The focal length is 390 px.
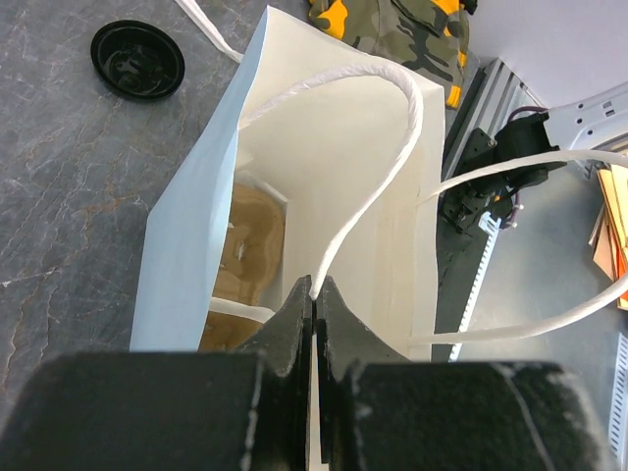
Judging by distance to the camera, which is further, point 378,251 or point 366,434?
point 378,251

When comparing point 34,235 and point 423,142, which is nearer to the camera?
point 423,142

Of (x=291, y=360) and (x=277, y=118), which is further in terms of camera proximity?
(x=277, y=118)

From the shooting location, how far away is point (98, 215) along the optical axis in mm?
367

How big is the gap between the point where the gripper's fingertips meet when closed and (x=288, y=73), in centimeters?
11.6

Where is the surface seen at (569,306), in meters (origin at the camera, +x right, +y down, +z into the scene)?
(0.434, 0.121, 0.661)

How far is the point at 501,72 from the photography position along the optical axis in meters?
0.75

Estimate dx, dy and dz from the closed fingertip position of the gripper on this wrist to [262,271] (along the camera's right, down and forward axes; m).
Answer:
(-0.056, 0.016, 0.241)

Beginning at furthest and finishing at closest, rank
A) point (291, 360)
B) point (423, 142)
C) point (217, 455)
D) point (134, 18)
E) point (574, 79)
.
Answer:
1. point (574, 79)
2. point (134, 18)
3. point (423, 142)
4. point (291, 360)
5. point (217, 455)

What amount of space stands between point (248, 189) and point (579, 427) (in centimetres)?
37.2

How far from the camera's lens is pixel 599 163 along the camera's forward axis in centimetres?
80.6

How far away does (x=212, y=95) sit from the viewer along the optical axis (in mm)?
453

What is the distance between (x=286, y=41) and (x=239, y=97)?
3.9 centimetres

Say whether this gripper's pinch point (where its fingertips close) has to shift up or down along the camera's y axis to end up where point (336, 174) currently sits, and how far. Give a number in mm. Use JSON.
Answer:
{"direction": "up", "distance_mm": 69}

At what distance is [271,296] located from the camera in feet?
1.28

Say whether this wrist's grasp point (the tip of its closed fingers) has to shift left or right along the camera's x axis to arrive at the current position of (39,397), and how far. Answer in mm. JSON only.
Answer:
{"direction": "left", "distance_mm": 22}

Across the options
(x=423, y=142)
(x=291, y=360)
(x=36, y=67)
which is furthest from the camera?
(x=36, y=67)

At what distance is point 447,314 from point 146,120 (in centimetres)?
44.8

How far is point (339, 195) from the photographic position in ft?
1.02

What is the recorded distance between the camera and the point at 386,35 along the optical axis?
572 mm

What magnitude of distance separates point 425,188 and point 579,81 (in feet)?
2.37

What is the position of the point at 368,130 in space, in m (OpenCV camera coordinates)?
(0.033, -0.071, 0.257)

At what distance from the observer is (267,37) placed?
0.18 meters

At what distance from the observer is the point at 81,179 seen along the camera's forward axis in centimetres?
36.8

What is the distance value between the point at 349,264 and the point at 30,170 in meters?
0.31

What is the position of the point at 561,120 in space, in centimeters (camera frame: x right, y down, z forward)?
(29.6, -14.3, 46.5)

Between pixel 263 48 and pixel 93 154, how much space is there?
10.95 inches
